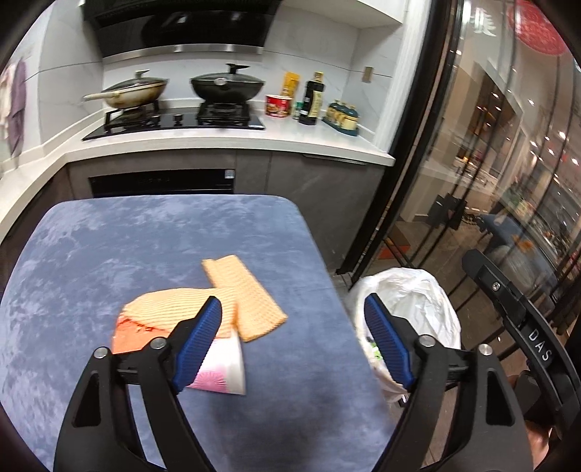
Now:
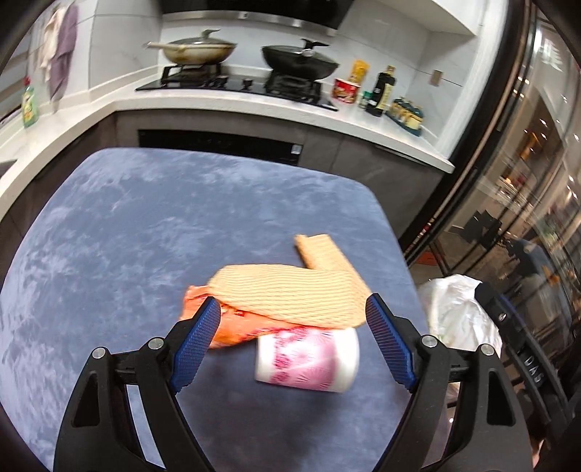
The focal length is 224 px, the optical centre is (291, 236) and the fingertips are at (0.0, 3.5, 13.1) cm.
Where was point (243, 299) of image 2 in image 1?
[148, 318]
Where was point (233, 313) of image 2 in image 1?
[144, 330]
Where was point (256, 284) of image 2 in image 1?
[157, 305]
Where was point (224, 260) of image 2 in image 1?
[148, 289]
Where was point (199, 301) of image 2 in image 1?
[126, 323]
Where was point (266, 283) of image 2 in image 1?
[164, 304]
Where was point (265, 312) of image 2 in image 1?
[162, 327]
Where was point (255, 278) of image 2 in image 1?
[158, 301]
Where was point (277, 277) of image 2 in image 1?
[172, 299]
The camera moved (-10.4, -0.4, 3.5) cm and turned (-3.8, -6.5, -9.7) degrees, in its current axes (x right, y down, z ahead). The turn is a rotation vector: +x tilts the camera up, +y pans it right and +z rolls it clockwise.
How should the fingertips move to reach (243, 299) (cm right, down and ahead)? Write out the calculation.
Match in image 1: (148, 318)
Lens distortion: too large to triangulate
Estimated depth ≈ 18.3 cm
Right of the camera ≈ -4.1 cm
Down from the camera ≈ 5.4 cm
From the fingertips = (right, down, depth) - fingertips = (-4.1, 5.4, 18.3) - (0.0, 3.5, 13.1) = (-4.1, 1.9, 5.2) cm
Would closing now pinch that exact spot? no
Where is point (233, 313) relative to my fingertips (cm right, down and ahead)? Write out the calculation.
Match in image 1: (144, 330)
Lens distortion: too large to triangulate
Estimated depth ≈ 18.3 cm
Right of the camera ≈ -5.1 cm
Down from the camera ≈ 6.8 cm
From the fingertips = (right, down, depth) - fingertips = (-5.1, 6.8, 18.3) - (0.0, 3.5, 13.1) = (-5.1, 3.3, 5.2) cm
Would closing now pinch that exact spot? no
